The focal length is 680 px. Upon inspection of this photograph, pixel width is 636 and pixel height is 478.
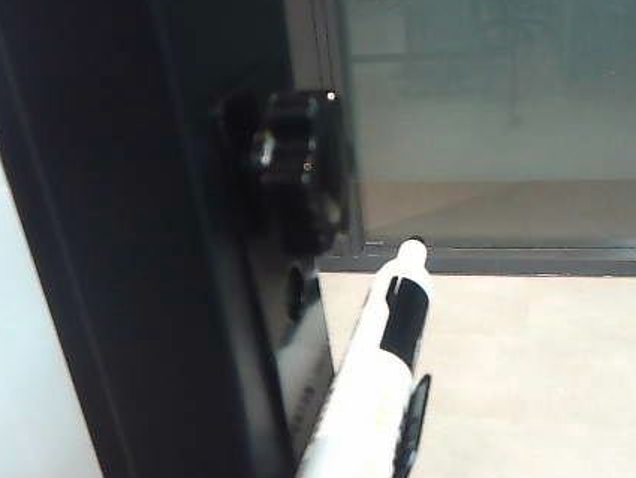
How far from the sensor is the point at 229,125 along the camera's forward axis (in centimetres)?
8.4

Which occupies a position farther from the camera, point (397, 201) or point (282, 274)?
point (397, 201)

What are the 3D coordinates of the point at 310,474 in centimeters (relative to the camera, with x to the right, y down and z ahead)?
(-0.1, 3.6, 10.3)

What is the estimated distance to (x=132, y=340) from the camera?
9.4cm

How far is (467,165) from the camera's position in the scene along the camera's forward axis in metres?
1.87

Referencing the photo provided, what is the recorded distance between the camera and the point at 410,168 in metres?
1.92

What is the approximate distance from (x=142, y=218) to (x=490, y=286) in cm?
192.5

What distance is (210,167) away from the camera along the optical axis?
8.2 cm

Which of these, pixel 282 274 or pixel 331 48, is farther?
pixel 331 48

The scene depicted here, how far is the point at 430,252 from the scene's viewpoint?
6.571 feet

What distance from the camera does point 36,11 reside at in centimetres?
7.7

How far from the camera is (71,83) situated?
0.262ft

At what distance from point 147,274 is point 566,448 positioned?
4.600ft

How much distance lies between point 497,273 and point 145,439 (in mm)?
1956

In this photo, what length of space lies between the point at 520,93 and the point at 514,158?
0.18 metres

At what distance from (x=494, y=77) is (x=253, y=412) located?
177.8 cm

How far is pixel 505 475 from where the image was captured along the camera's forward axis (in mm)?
1275

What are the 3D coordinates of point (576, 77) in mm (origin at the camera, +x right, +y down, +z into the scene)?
(663, -415, 1706)

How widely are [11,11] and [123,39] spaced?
0.01 meters

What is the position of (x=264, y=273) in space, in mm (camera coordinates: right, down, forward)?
(-7, 5, 94)
